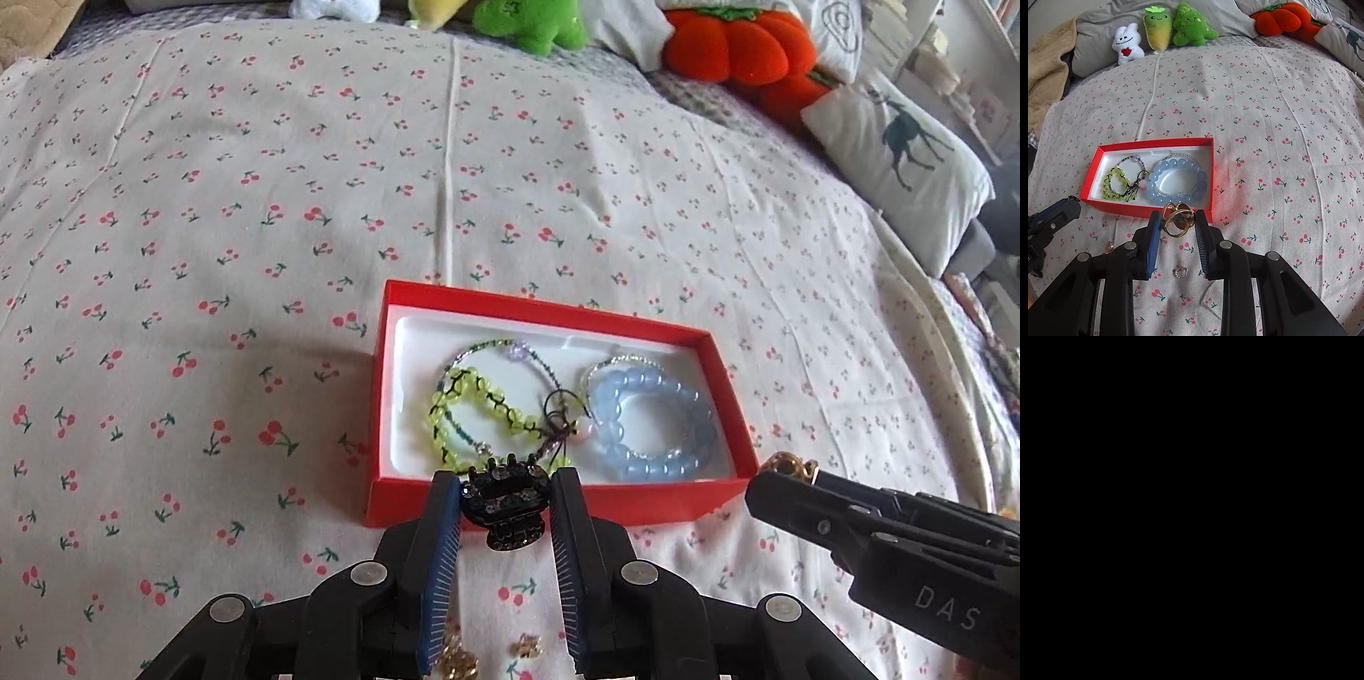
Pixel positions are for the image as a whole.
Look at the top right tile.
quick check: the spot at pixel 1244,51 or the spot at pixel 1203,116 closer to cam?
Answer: the spot at pixel 1203,116
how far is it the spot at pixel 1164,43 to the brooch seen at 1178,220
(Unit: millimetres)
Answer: 629 millimeters
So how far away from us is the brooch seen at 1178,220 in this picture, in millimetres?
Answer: 118 millimeters
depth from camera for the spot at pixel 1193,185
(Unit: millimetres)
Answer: 190 millimeters
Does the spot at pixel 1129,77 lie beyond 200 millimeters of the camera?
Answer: yes
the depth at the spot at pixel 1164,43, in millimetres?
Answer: 464 millimeters
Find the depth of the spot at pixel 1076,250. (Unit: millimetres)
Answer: 191 millimeters
